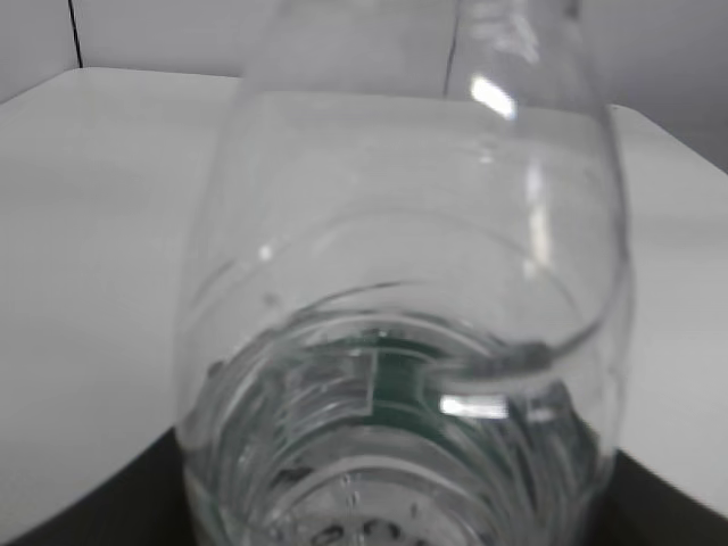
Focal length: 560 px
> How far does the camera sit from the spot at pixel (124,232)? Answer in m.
about 0.320 m
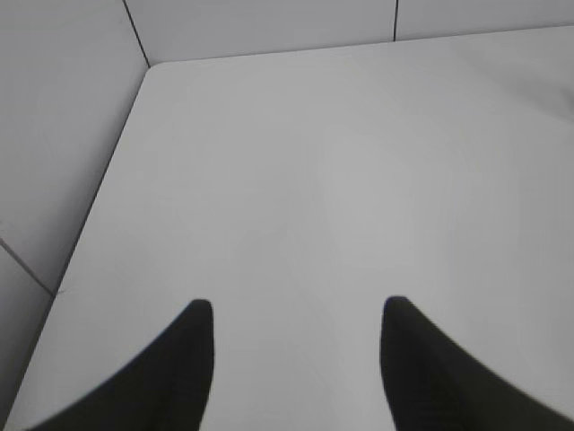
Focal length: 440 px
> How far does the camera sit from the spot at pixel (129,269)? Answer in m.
about 0.450 m
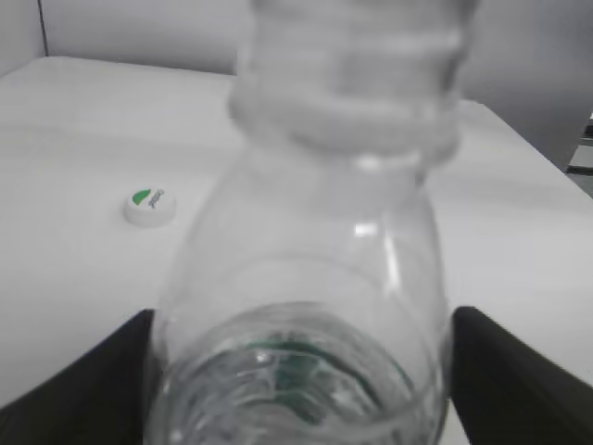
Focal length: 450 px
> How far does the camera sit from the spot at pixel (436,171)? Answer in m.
about 0.413 m
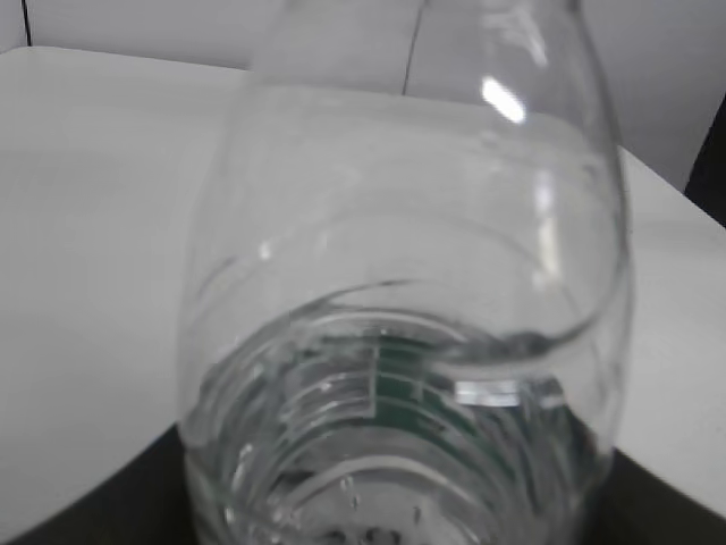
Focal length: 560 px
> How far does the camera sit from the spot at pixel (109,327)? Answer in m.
about 0.243 m
